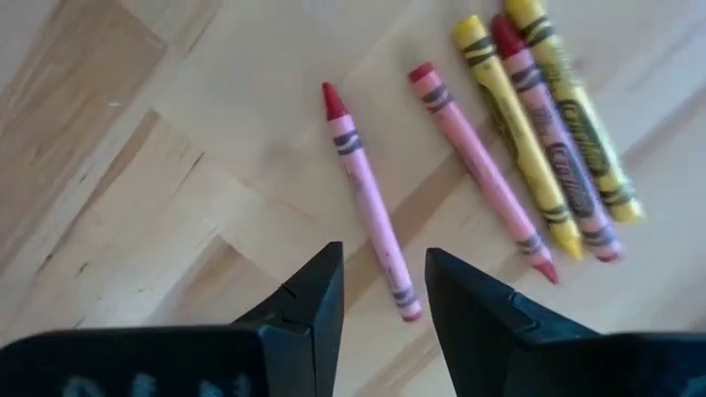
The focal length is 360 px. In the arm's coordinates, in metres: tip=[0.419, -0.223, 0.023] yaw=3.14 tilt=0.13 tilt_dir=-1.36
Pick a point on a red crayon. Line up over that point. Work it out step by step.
Red crayon: pixel (368, 215)
Spot straight below the gripper: (390, 233)
Error right in the image ≈ -0.008 m
Error up in the image ≈ 0.007 m
Image right, in the arm's axes = (cos(yaw), sin(yaw)) = (cos(3.14), sin(3.14)) = (-1.000, 0.002)
Image up, in the arm's axes = (-sin(yaw), cos(yaw)) = (-0.002, -1.000)
Move = error right · image right + error up · image up = -0.008 · (-1.000, 0.002) + 0.007 · (-0.002, -1.000) = (0.008, -0.007) m
Goal = tip + move = (0.419, -0.223) + (0.008, -0.007) = (0.427, -0.230) m
Length of the move = √(0.008² + (-0.007)²) = 0.011 m
Lined up before the move (within 0.02 m)? 0.011 < 0.02, so yes
